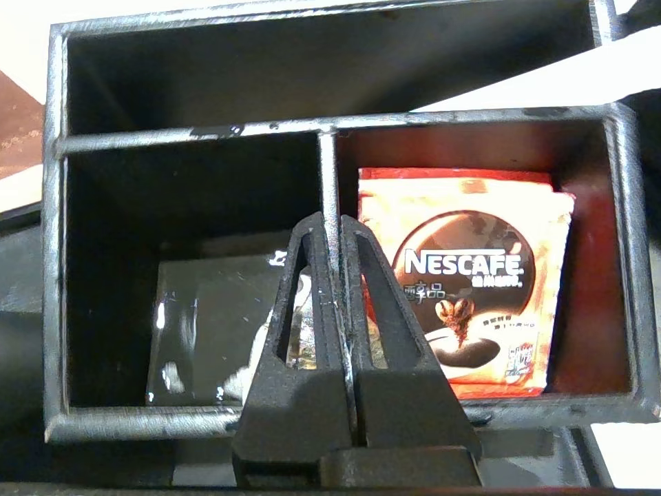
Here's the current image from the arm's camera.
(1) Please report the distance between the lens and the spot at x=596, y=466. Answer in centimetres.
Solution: It's roughly 18.7 centimetres from the lens.
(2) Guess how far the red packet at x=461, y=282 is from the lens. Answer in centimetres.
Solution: Somewhere near 15.9 centimetres.
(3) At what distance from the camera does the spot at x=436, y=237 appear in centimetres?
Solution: 15.7 centimetres or so.
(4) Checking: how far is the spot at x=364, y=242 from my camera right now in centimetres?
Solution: Somewhere near 12.7 centimetres.
